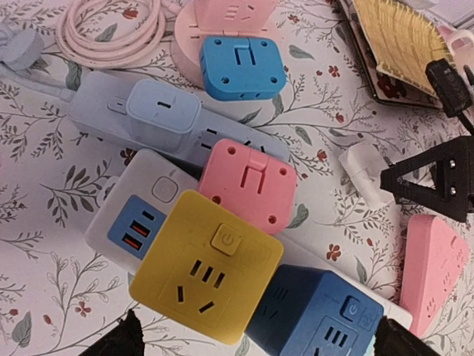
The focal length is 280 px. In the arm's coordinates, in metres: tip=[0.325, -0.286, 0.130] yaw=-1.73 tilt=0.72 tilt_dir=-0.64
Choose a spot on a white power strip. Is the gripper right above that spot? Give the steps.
White power strip: at (122, 232)
Going straight down, the gripper lands at: (231, 316)
Error right in the picture ≈ -0.057 m
Error up in the picture ≈ 0.040 m
Picture right, in the arm's axes = (cos(yaw), sin(yaw)) = (cos(-1.73), sin(-1.73)) = (-0.159, -0.987)
Picture up, in the arm's axes = (-sin(yaw), cos(yaw)) = (0.987, -0.159)
Move = error right × picture right + error up × picture up = -0.057 × (-0.159, -0.987) + 0.040 × (0.987, -0.159) = (0.049, 0.050) m
New position = tip + move = (0.325, -0.286) + (0.049, 0.050) = (0.374, -0.236) m
Length of the move = √(0.049² + 0.050²) = 0.070 m
Lined up (within 0.02 m)? 0.070 ≥ 0.02, so no
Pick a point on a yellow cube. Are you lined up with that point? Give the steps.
Yellow cube: at (206, 271)
Going straight down, the gripper lands at: (231, 316)
Error right in the picture ≈ -0.012 m
Error up in the picture ≈ 0.022 m
Picture right, in the arm's axes = (cos(yaw), sin(yaw)) = (cos(-1.73), sin(-1.73)) = (-0.159, -0.987)
Picture up, in the arm's axes = (-sin(yaw), cos(yaw)) = (0.987, -0.159)
Move = error right × picture right + error up × picture up = -0.012 × (-0.159, -0.987) + 0.022 × (0.987, -0.159) = (0.024, 0.008) m
New position = tip + move = (0.325, -0.286) + (0.024, 0.008) = (0.349, -0.278) m
Length of the move = √(0.024² + 0.008²) = 0.025 m
Lined up (within 0.02 m)? 0.025 ≥ 0.02, so no
